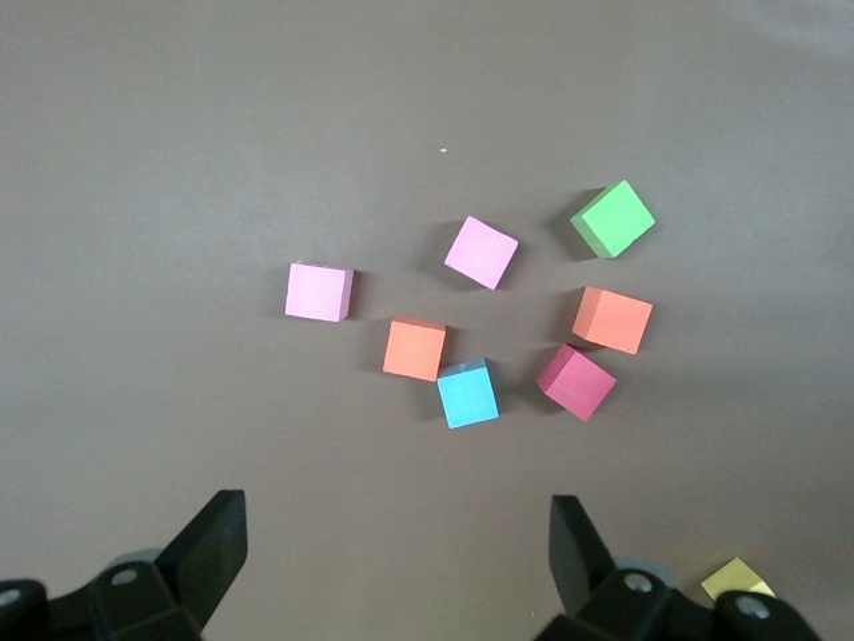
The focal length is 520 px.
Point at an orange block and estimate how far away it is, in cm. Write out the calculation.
Pixel: (611, 319)
Edges: (579, 310), (643, 329)
Size in the image = √((643 - 579)² + (329 - 310)²) = 67 px
True size ≈ 7.4 cm
Distance = focal length × true size / size in the image = 520 × 7.4 / 67 = 57.4 cm
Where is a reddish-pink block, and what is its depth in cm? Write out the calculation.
Pixel: (574, 381)
Edges: (549, 363), (601, 402)
Size in the image = √((601 - 549)² + (402 - 363)²) = 65 px
True size ≈ 7.6 cm
Distance = focal length × true size / size in the image = 520 × 7.6 / 65 = 60.8 cm
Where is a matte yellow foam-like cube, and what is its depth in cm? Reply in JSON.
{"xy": [737, 574], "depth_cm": 65.5}
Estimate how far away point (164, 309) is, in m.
0.65
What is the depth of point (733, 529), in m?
0.67
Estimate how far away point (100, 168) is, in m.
0.63
